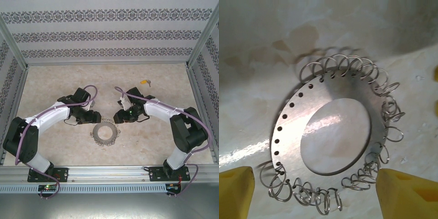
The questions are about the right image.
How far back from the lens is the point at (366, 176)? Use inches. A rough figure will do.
9 in

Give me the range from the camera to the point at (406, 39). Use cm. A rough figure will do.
20 cm

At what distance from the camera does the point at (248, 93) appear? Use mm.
134 mm

